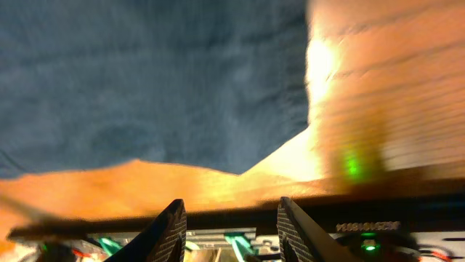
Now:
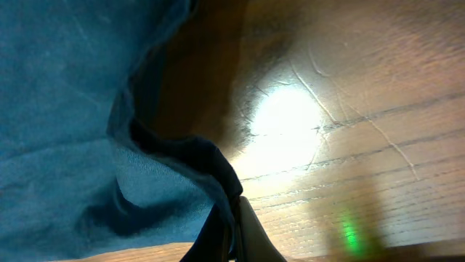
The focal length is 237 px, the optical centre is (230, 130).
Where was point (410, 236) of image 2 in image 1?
[416, 158]
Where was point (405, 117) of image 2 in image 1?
[449, 12]
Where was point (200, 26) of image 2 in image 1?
out of view
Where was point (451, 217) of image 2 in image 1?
[463, 137]
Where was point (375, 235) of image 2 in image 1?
[383, 156]
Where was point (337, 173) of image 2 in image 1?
[357, 85]
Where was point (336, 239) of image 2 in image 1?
[342, 161]
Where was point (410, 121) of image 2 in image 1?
[454, 18]
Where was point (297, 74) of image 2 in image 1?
out of view
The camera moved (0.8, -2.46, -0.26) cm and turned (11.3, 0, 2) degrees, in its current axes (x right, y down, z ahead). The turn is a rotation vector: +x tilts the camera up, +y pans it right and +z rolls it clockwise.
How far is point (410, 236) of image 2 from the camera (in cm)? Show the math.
In image 1: (416, 158)
Lens distortion: small
With the camera's turn undone = (416, 158) rotated by (-11.3, 0, -2) degrees = (425, 200)
Disparity in y = 200 − 236 = -36 px
Pixels from centre = 200 − 130 = 70 px
Depth = (focal length × move down − pixels from centre × move ahead) / disparity = (237 × (-2.46) − 70 × (-0.26)) / (-36) = (-583.02 − (-18.2)) / (-36) = -564.82 / (-36) = 15.7 cm
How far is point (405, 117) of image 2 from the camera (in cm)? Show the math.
In image 1: (449, 12)
Lens distortion: small
With the camera's turn undone = (449, 12) rotated by (-11.3, 0, -2) degrees = (429, 59)
Disparity in y = 59 − 117 = -58 px
Pixels from centre = 59 − 130 = -71 px
Depth = (focal length × move down − pixels from centre × move ahead) / disparity = (237 × (-2.46) − (-71) × (-0.26)) / (-58) = (-583.02 − 18.46) / (-58) = -601.48 / (-58) = 10.4 cm
